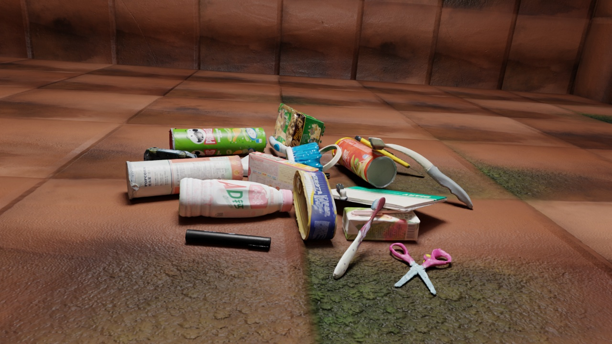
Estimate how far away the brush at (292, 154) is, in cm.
105.8
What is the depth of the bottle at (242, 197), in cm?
77.6
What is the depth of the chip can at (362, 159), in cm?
100.6
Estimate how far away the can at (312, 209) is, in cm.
74.8
